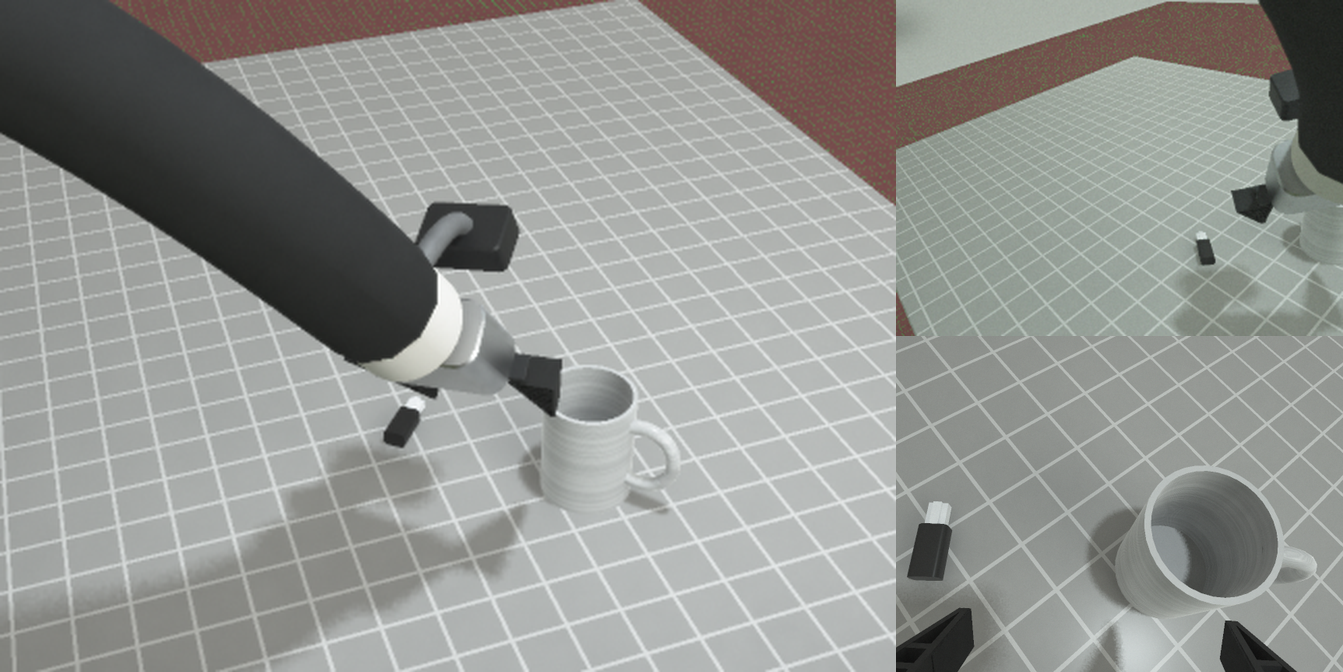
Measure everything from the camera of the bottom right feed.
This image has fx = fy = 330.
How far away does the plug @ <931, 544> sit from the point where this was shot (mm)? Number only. 191
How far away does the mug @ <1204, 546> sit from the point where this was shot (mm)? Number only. 221
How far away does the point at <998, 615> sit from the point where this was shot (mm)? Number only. 194
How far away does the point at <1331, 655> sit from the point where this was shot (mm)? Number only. 219
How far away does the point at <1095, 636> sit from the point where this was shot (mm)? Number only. 199
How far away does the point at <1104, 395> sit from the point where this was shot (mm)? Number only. 273
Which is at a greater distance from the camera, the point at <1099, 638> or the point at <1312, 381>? point at <1312, 381>
